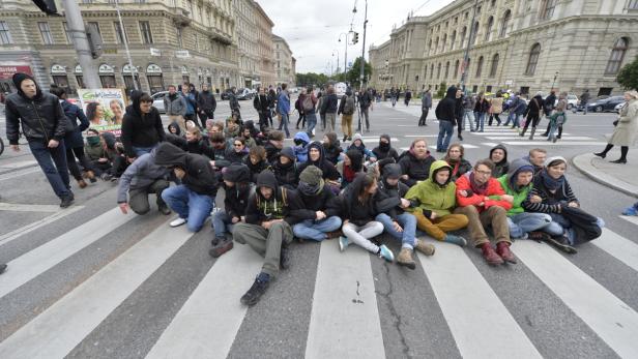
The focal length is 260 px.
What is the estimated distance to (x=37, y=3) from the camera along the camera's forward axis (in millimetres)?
4887

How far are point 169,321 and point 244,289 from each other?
0.70m

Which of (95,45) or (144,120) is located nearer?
(144,120)

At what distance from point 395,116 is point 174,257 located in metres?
18.1

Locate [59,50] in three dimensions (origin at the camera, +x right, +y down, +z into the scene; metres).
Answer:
(-31.48, -15.71, 31.33)

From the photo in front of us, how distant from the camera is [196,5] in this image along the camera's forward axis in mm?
36375

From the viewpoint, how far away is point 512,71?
121ft

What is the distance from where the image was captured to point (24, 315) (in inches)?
94.7

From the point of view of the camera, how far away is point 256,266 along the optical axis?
3.10 m

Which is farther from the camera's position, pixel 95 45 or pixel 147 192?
pixel 95 45

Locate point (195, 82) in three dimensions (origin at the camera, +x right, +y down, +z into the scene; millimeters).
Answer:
(-17062, -13421, 35594)

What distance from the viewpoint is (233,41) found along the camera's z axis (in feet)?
163

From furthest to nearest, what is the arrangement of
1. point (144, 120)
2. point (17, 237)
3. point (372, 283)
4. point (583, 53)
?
point (583, 53), point (144, 120), point (17, 237), point (372, 283)

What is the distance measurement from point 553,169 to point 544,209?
0.58 metres

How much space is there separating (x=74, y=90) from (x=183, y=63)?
14.3 metres

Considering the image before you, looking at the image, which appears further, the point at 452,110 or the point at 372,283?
the point at 452,110

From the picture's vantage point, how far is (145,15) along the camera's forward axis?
2986cm

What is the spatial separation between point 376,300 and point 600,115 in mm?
28598

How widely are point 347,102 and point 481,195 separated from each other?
7070mm

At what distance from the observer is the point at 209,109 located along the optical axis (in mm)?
10656

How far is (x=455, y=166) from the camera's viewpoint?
4496mm

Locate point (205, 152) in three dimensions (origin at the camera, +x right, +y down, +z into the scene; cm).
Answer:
(-253, -60, 577)

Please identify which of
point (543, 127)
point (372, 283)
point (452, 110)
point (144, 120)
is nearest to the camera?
point (372, 283)
